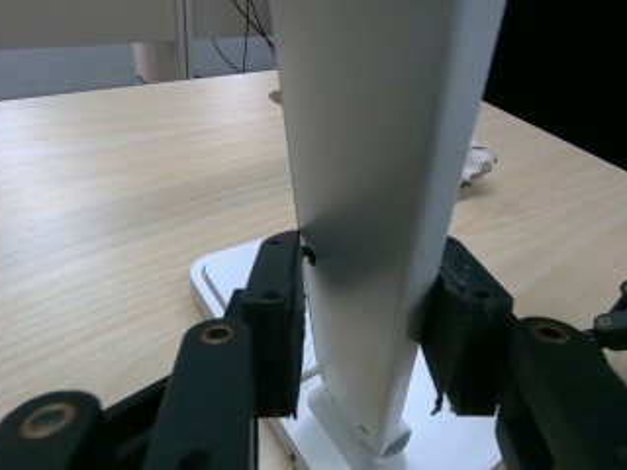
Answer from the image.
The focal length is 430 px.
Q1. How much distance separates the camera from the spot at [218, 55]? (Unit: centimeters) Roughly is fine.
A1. 223

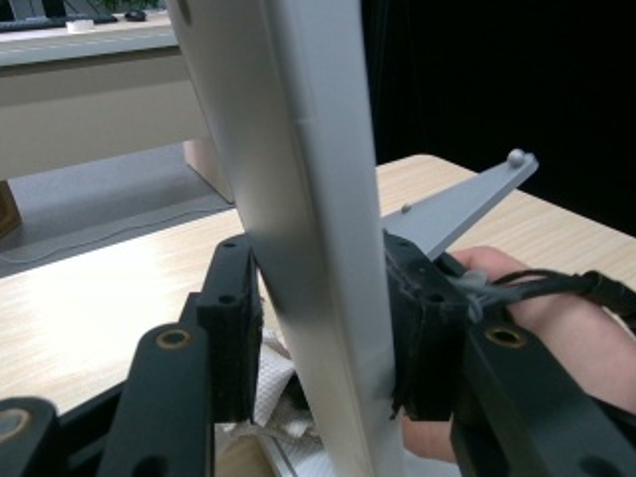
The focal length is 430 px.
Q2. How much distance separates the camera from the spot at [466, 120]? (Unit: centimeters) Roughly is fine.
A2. 135

